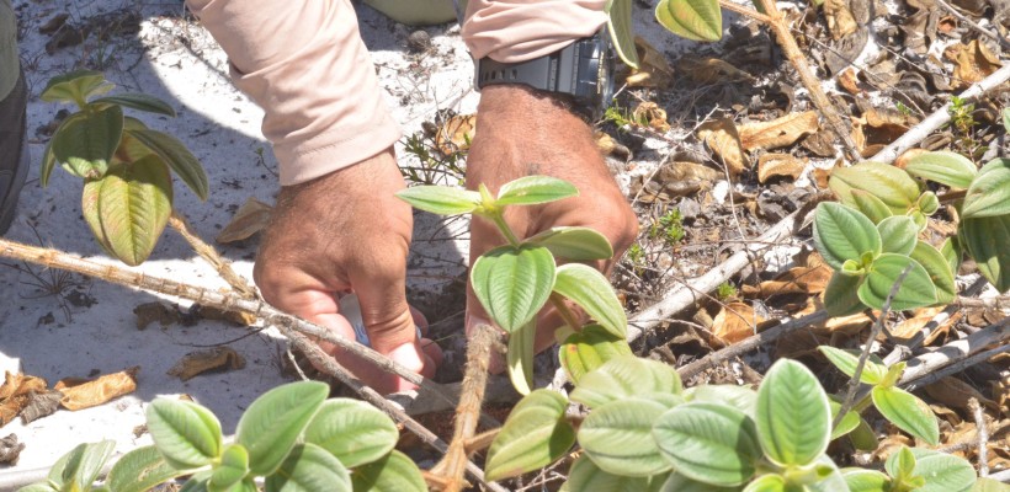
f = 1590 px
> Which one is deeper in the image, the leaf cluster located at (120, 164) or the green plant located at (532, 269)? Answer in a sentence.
Comparing how far the green plant located at (532, 269) and the leaf cluster located at (120, 164) are from the camera, the farther is the leaf cluster.
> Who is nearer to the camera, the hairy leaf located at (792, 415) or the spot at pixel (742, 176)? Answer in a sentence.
Of the hairy leaf located at (792, 415) and the spot at pixel (742, 176), the shallower in depth is the hairy leaf located at (792, 415).
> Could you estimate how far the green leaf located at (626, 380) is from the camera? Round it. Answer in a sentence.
The camera depth at the green leaf located at (626, 380) is 1.1 meters.
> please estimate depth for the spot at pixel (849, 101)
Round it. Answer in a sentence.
In camera coordinates, the spot at pixel (849, 101) has a depth of 1.7 meters.
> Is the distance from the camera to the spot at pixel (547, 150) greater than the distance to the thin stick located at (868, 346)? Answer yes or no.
Yes
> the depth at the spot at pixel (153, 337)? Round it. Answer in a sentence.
The depth of the spot at pixel (153, 337) is 1.5 meters.
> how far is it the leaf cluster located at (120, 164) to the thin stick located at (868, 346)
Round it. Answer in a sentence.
The real-world distance between the leaf cluster located at (120, 164) and the thin stick located at (868, 346) is approximately 0.6 meters.
